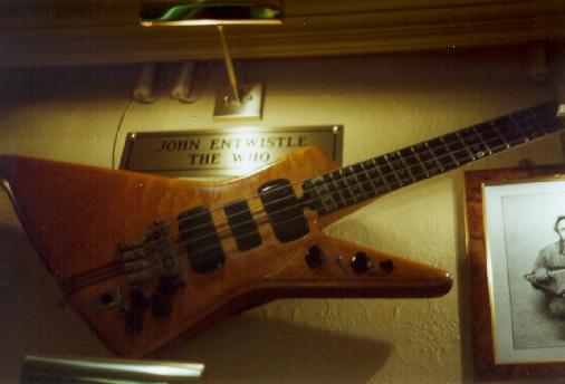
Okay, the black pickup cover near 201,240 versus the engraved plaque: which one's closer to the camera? black pickup cover
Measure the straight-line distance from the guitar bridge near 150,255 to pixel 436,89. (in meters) 0.56
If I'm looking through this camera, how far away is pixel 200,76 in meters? 1.76
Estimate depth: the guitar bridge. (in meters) 1.38
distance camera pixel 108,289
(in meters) 1.37
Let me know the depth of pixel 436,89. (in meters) 1.65
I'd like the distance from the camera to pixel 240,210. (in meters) 1.42
